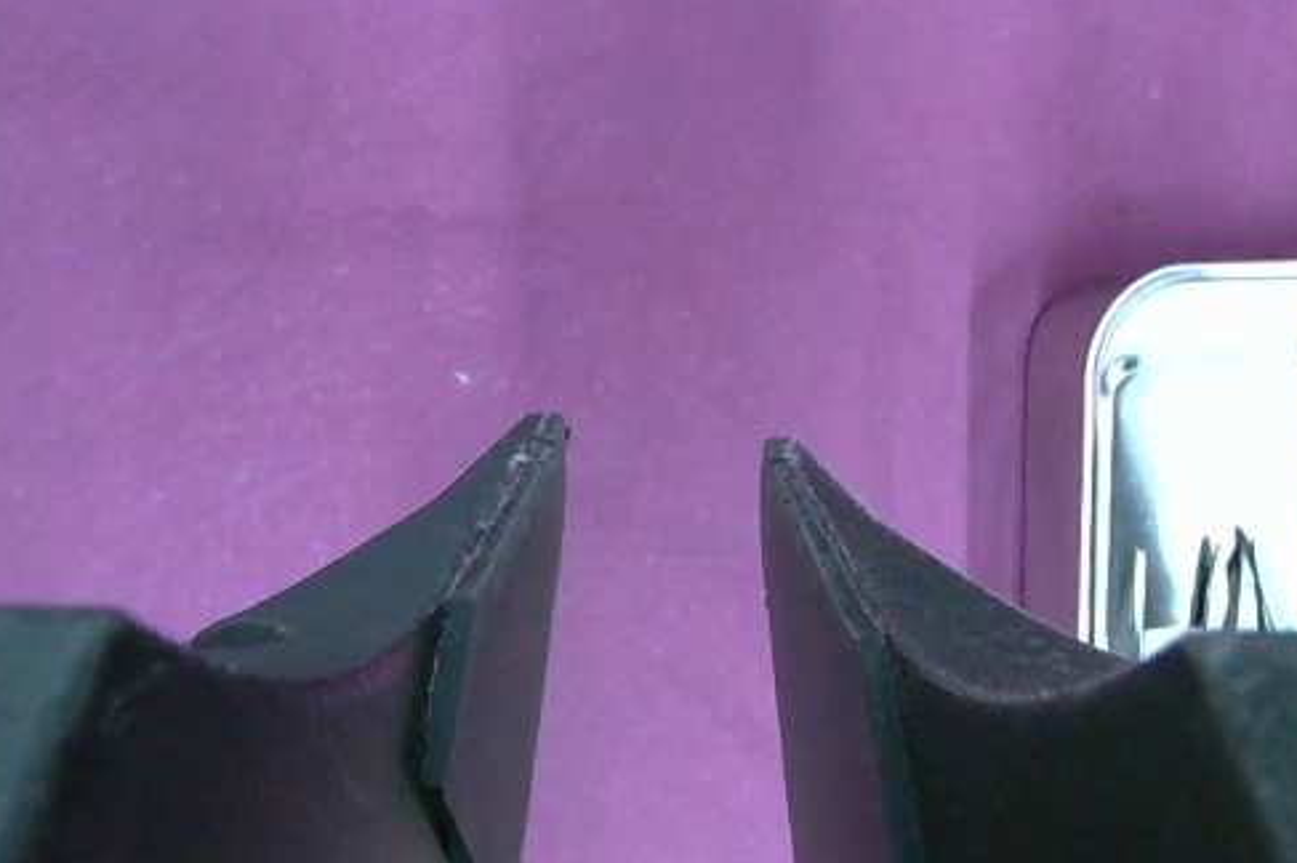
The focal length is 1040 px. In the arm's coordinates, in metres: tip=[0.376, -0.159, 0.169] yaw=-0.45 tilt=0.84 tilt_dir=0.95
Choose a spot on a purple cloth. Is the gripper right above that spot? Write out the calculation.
Purple cloth: pixel (331, 73)
Going straight down, the gripper lands at: (570, 359)
Error right in the picture ≈ -0.065 m
Error up in the picture ≈ 0.075 m
Picture right, in the arm's axes = (cos(yaw), sin(yaw)) = (cos(-0.45), sin(-0.45)) = (0.900, -0.435)
Picture up, in the arm's axes = (-sin(yaw), cos(yaw)) = (0.435, 0.900)
Move = error right × picture right + error up × picture up = -0.065 × (0.900, -0.435) + 0.075 × (0.435, 0.900) = (-0.026, 0.096) m
Goal = tip + move = (0.376, -0.159) + (-0.026, 0.096) = (0.350, -0.063) m
Distance to move = √((-0.026)² + 0.096²) = 0.099 m
Lined up (within 0.02 m)? 0.099 ≥ 0.02, so no
